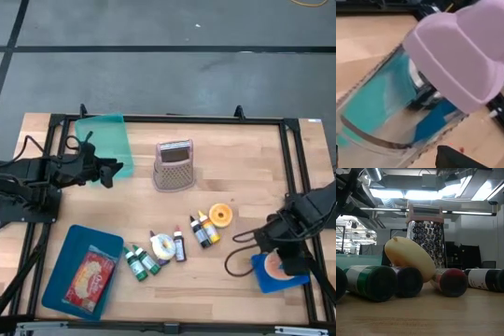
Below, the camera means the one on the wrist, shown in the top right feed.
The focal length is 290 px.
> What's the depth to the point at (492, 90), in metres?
The depth is 0.216 m.
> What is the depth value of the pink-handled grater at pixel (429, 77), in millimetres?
Close to 216 mm.
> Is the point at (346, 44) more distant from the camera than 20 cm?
Yes
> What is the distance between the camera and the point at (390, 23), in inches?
Depth: 25.6 in.
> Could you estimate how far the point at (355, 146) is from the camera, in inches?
The point at (355, 146) sits about 10.2 in away.
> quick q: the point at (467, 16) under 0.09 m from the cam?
No
